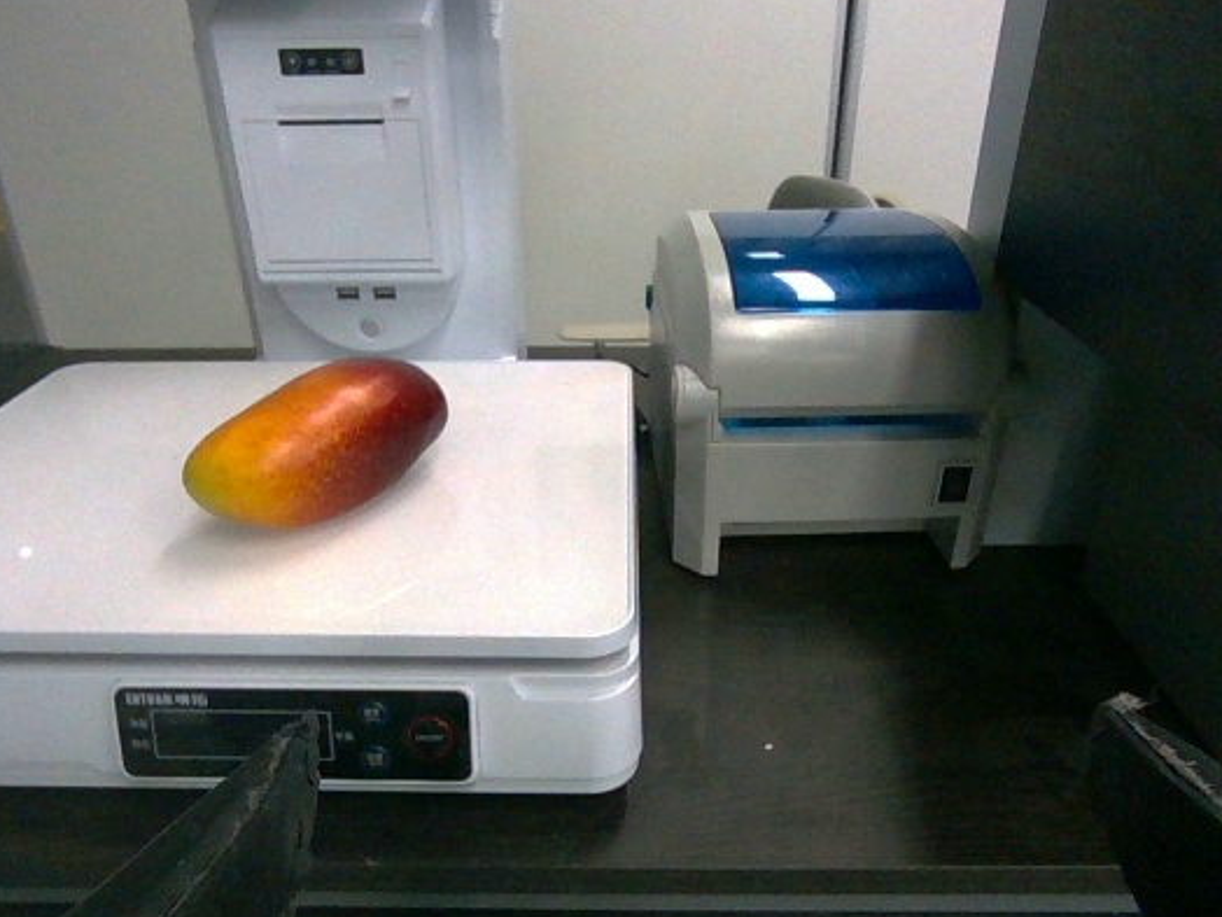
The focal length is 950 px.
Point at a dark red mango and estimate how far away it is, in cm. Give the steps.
Position in the image: (320, 439)
Endpoints: (212, 514), (430, 378)
Size in pixels = sqrt((430 - 212)**2 + (514 - 378)**2) = 257 px
Actual size ~ 11.1 cm
Distance = focal length * actual size / size in pixels = 950 * 11.1 / 257 = 41.0 cm
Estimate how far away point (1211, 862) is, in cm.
8.0
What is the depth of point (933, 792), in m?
0.389
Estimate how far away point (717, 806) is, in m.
0.383
